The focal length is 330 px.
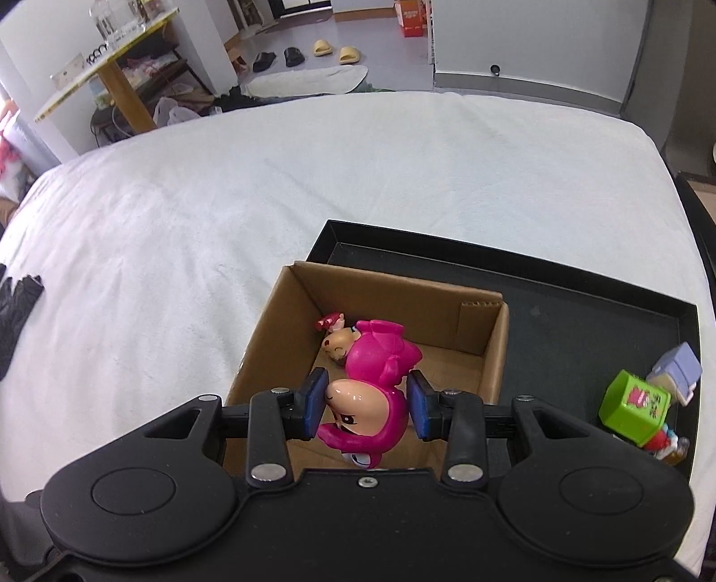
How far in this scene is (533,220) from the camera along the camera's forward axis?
0.322 meters

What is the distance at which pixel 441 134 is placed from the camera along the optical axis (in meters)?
0.407

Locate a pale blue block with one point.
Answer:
(676, 372)

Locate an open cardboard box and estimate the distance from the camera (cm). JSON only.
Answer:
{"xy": [264, 340], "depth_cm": 21.4}

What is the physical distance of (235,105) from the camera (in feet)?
4.446

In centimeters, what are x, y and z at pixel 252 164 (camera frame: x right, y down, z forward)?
(-15.5, -18.5, 44.9)

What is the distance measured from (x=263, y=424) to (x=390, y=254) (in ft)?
0.879

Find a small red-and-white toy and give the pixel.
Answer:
(663, 441)

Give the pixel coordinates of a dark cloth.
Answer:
(16,300)

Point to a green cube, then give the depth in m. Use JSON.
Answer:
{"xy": [634, 406], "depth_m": 0.177}

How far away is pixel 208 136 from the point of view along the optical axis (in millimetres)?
524

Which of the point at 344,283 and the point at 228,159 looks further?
the point at 228,159

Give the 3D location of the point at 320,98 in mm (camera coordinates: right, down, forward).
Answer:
(-66, -329, 503)

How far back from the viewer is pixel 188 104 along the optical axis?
1.177 meters

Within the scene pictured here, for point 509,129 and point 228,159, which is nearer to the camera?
point 509,129

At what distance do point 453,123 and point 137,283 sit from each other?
491mm

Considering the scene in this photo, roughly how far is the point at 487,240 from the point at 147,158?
64.7 cm

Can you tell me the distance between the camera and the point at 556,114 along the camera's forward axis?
39.5 centimetres

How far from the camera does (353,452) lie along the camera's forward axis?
0.122 m

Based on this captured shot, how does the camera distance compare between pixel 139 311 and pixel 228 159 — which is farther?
pixel 228 159

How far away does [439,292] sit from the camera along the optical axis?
201 mm

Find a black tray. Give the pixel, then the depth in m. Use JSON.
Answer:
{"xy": [582, 305], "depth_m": 0.265}

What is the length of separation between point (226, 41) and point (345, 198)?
2.594 metres
